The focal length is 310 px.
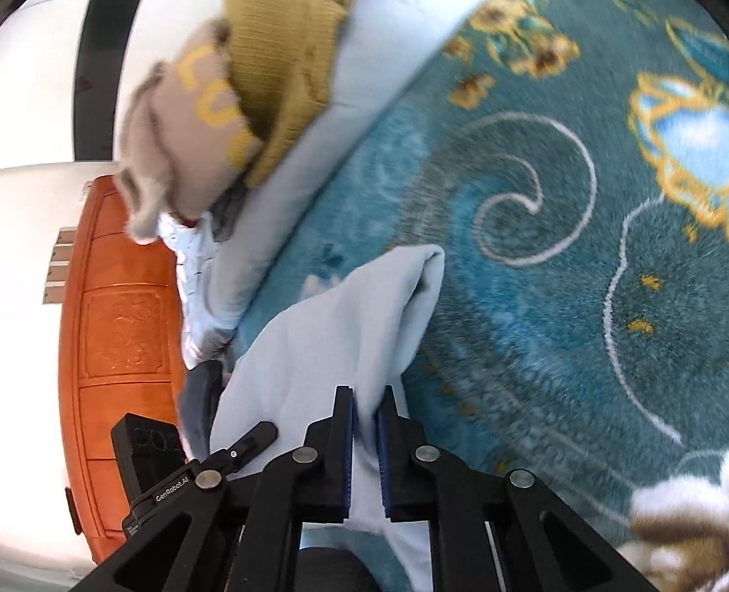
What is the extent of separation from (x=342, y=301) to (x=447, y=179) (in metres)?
0.10

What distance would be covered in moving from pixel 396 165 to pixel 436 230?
0.06 meters

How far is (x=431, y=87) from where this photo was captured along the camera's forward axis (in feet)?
0.57

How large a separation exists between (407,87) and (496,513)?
9.79 inches

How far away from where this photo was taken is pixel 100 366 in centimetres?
79.6

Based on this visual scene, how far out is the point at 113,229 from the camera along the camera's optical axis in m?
1.02

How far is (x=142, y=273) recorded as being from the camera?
1.01 m

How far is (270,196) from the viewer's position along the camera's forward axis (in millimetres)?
289

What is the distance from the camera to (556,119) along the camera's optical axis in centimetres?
10.9

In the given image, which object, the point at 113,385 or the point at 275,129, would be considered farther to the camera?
the point at 113,385

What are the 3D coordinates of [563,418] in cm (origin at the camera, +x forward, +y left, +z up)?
(10.8, -8.9, -5.3)

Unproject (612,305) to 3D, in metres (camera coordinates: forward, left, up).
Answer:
(0.096, -0.100, -0.002)

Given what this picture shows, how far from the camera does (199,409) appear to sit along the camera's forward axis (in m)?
0.45

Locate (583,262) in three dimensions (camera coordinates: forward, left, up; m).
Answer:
(0.106, -0.092, 0.016)

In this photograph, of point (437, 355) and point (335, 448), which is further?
point (437, 355)

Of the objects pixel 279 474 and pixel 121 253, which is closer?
pixel 279 474

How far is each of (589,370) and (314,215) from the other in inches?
10.60

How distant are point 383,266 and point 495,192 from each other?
0.07m

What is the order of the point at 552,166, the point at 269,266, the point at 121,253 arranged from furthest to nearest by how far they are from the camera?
the point at 121,253 > the point at 269,266 > the point at 552,166

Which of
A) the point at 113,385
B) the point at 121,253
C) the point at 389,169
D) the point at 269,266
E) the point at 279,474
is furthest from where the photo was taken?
the point at 121,253

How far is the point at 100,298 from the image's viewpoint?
89.3 centimetres

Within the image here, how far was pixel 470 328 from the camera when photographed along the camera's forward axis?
0.15 m

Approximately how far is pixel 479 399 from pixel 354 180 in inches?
7.51
